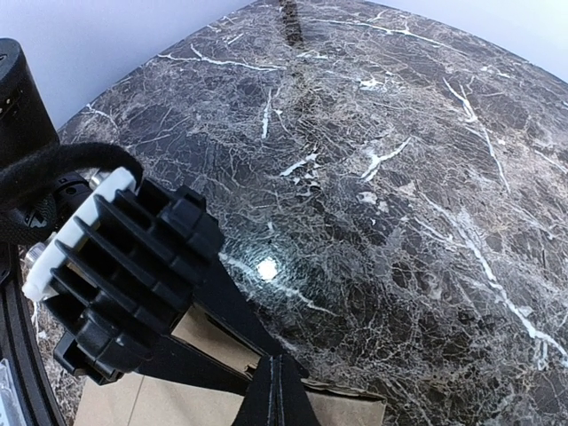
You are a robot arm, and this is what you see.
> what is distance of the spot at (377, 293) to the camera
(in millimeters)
about 197 mm
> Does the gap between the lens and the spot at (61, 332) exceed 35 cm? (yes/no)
no
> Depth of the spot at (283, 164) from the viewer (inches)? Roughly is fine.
about 11 in
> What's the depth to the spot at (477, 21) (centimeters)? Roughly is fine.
about 35 cm
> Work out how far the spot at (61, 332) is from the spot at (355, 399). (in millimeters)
about 262 mm
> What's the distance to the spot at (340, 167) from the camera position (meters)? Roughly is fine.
about 0.26 m
